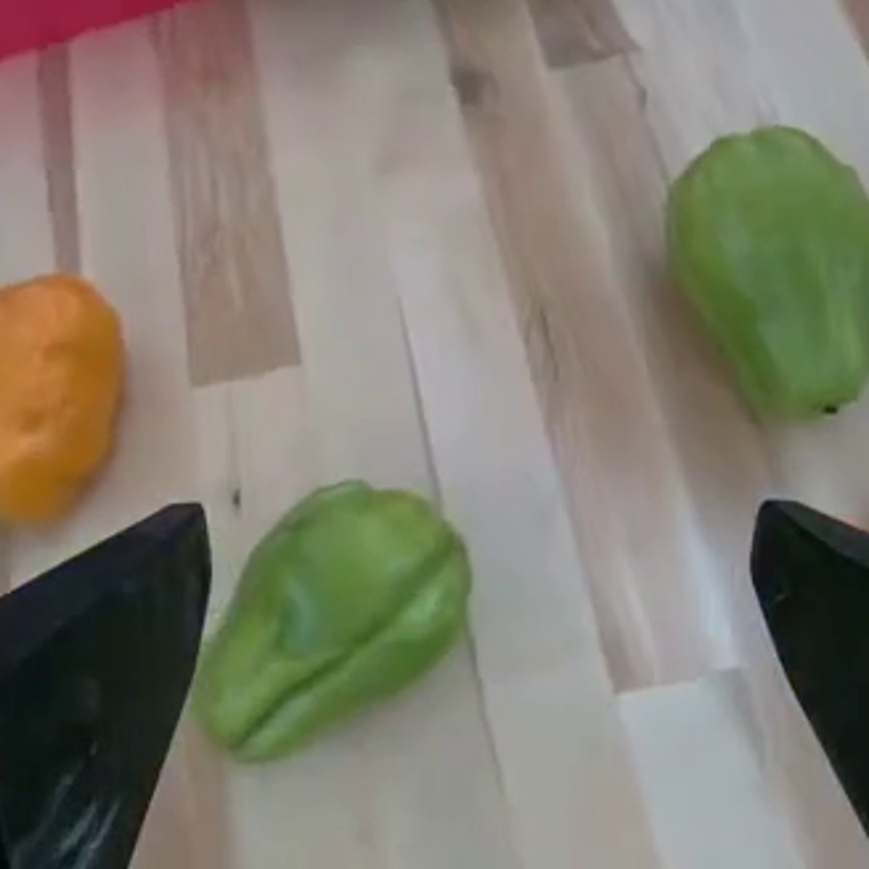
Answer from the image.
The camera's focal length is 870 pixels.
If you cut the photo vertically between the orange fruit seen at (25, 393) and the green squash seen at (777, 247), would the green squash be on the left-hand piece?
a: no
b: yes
a
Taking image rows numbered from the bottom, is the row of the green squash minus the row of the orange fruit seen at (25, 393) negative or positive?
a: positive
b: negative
a
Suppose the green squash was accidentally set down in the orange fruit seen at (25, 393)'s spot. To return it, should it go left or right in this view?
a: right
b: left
a
